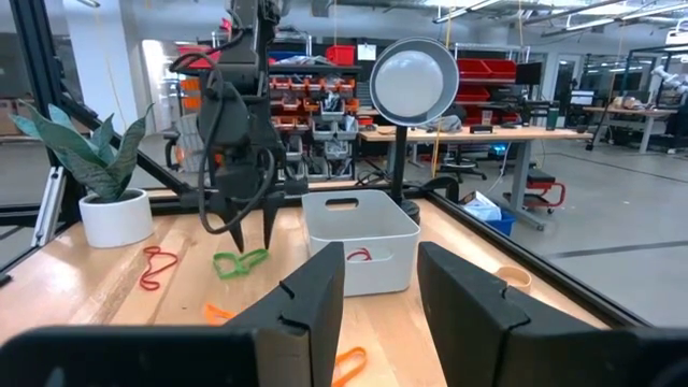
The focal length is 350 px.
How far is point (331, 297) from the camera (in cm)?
7.8
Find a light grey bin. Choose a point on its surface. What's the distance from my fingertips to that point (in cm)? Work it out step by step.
Where the fingertips would meet: at (379, 255), depth ~ 10.9 cm
Light grey bin: at (373, 227), depth ~ 60.3 cm
Ahead = object depth - fingertip depth = 60.3 - 10.9 = 49.4 cm
Right of the fingertips ~ 3.7 cm
Down from the fingertips ~ 3.5 cm
Straight-line distance = sqrt(ahead**2 + right**2 + down**2) = sqrt(49.4**2 + 3.7**2 + 3.5**2) = 49.7 cm
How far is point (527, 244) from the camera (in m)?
2.510
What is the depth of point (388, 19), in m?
4.836
